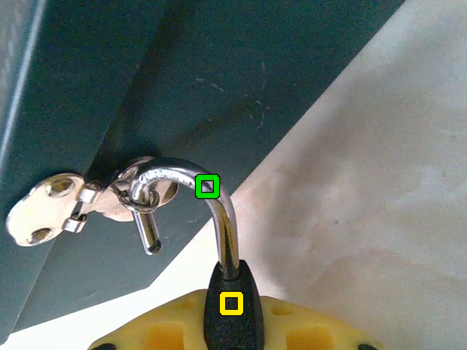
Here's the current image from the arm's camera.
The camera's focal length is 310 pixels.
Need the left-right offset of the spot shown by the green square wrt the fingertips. Left by 0.4 cm.
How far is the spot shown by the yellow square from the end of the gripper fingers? 1.9 cm.
